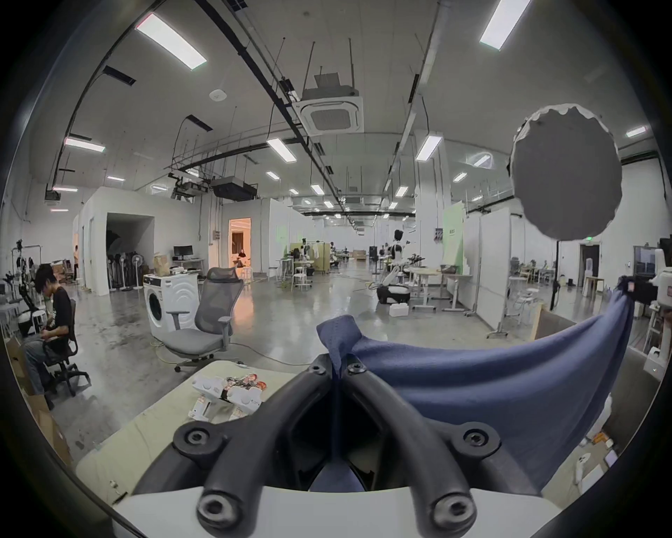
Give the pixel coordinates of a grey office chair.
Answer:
(208, 325)

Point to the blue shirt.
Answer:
[491, 386]

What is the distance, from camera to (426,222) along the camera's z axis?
210.41 inches

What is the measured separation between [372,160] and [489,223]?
569.0 cm

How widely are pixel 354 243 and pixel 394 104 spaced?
4962 millimetres

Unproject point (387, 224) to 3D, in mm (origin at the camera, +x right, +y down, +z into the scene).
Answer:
(1883, -1651, 7003)

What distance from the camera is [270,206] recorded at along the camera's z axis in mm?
6499

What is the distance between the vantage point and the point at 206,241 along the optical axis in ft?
20.268

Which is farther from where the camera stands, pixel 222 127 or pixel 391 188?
pixel 391 188

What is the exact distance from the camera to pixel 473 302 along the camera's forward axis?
3064 millimetres

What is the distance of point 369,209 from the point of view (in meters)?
7.671

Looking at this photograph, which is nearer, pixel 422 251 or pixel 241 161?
pixel 422 251

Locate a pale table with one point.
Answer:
(153,419)

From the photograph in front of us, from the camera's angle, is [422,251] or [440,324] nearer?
[440,324]

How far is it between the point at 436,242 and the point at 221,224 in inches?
297.61

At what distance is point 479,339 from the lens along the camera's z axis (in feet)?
6.916

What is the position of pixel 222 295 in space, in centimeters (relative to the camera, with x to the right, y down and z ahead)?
(-112.3, 25.7, 173.8)

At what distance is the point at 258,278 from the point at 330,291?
2972mm

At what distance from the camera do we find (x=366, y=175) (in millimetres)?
7426

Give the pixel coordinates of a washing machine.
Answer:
[164, 309]

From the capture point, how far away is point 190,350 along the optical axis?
111.3 centimetres
